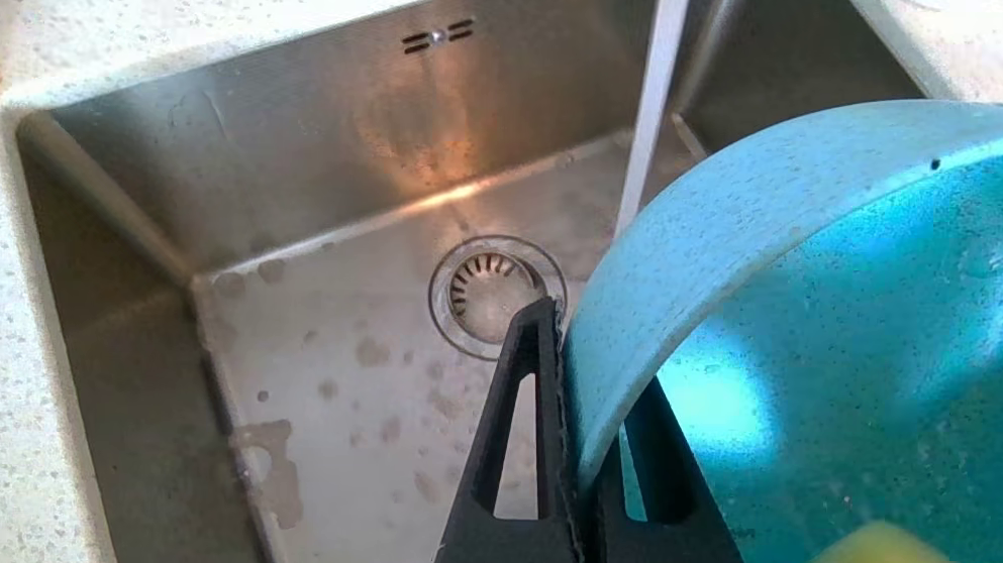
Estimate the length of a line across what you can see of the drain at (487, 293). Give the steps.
Real size ≈ 11.6 cm
Edge pixels: (439, 330), (544, 251)
Size in pixels = √((544 − 439)² + (330 − 251)²) = 131 px
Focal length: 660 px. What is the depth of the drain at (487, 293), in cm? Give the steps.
Depth = focal length × real size ÷ size in pixels = 660 × 11.6 ÷ 131 = 58.4 cm
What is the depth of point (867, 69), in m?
0.415
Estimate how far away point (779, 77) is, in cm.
48.4
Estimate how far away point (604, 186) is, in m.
0.601
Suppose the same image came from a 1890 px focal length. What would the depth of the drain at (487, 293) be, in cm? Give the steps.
Depth = focal length × real size ÷ size in pixels = 1890 × 11.6 ÷ 131 = 167.4 cm
